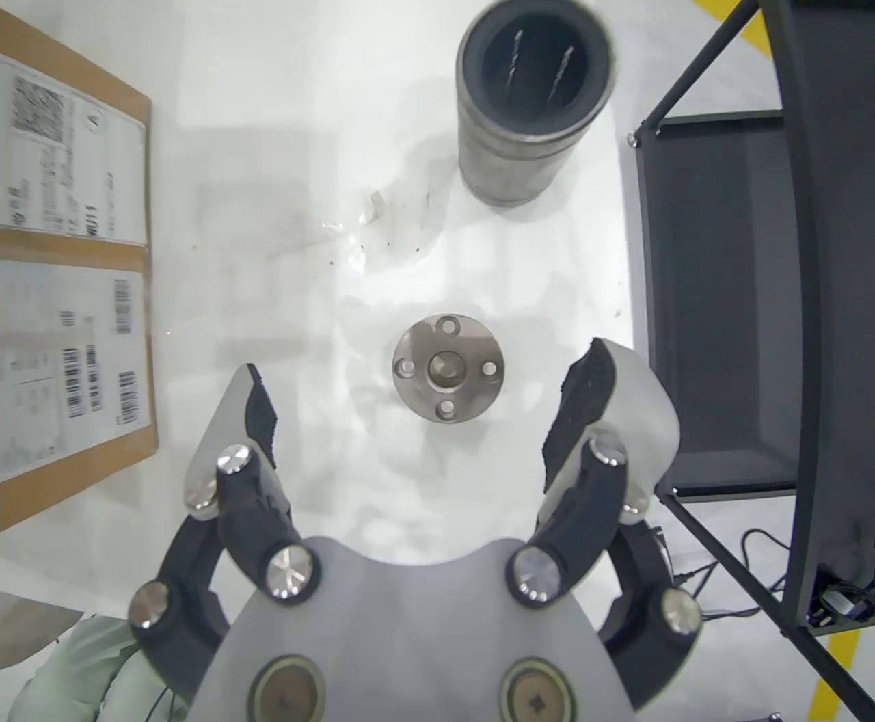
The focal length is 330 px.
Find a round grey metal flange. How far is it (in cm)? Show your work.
Pixel: (448, 362)
Opposite edges: (392, 368), (504, 368)
Size in pixels = 504 - 392 = 112 px
Physical size ≈ 5.4 cm
Depth = focal length * physical size / size in pixels = 330 * 5.4 / 112 = 15.9 cm
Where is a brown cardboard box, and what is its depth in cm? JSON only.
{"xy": [77, 399], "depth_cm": 16.7}
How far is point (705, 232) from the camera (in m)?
0.623
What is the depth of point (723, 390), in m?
0.647
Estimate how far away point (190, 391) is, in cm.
21.2
